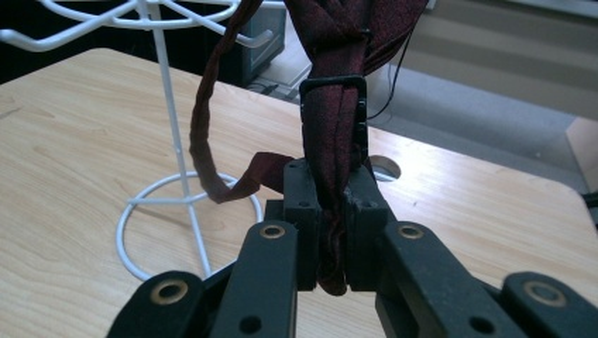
How far away does the point at (343, 16) sit from the point where this was shot? Use a full sentence.

The point at (343, 16) has a depth from the camera of 9.0 centimetres.

How much distance separates the camera from the point at (243, 120)? Use a full sentence.

The point at (243, 120) lies at roughly 43.4 centimetres from the camera.

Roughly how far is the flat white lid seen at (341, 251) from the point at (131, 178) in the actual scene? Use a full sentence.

I don't see any flat white lid in this image.

what depth is the fabric seen at (329, 211) at
Use a full sentence.

Relative to the camera, the fabric seen at (329, 211) sits at a depth of 9.0 centimetres.

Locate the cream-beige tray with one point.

I can't spot any cream-beige tray.

